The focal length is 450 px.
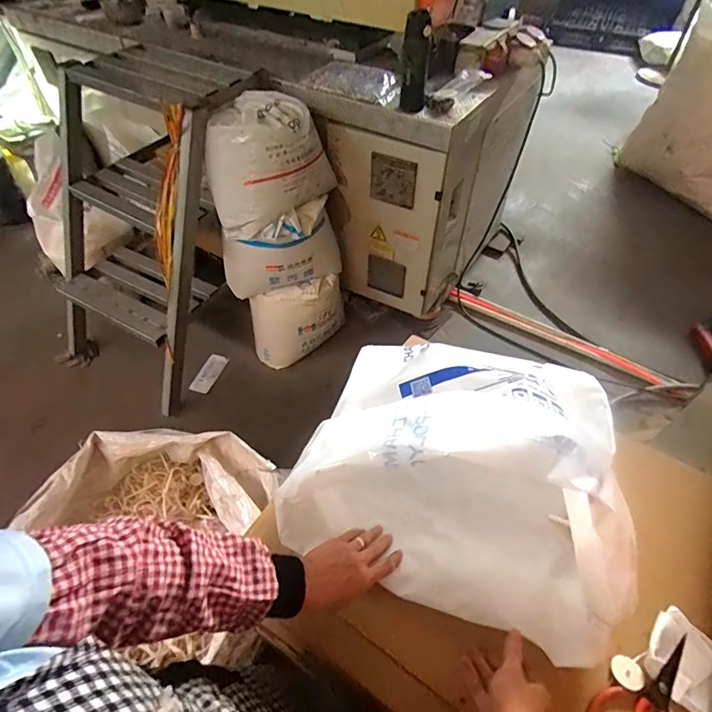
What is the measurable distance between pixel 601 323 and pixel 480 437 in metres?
1.98

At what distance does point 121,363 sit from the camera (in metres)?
1.73

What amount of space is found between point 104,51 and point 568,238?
186.7cm

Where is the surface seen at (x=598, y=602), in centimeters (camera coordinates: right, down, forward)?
(26.6, 27.0, 49.0)

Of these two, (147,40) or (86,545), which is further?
(147,40)

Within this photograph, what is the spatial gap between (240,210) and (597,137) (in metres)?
2.07

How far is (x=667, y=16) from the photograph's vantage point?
2039 mm

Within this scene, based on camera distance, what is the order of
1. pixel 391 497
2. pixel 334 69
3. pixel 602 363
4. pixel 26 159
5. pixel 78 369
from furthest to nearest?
1. pixel 602 363
2. pixel 78 369
3. pixel 26 159
4. pixel 334 69
5. pixel 391 497

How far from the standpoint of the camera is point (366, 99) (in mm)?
1090

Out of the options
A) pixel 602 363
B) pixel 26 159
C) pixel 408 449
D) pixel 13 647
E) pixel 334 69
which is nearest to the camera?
pixel 13 647

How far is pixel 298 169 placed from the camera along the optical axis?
1.19m

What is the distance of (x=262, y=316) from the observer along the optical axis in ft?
5.46

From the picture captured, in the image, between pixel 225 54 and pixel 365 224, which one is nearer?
pixel 225 54

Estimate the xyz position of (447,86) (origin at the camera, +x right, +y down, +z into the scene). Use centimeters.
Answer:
(21.7, -64.0, 106.2)

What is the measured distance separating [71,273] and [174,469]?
76.3 centimetres

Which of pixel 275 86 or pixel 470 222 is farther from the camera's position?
pixel 470 222

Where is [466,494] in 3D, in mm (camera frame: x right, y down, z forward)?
(174, 218, 703)

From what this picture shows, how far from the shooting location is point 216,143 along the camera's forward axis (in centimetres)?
108.8

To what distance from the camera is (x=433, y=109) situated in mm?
1096

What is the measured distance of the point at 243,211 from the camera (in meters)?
1.23

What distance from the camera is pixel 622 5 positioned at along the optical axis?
2.08 m

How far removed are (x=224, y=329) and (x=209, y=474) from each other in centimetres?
77.1

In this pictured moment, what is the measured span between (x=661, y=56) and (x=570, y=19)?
1.546ft
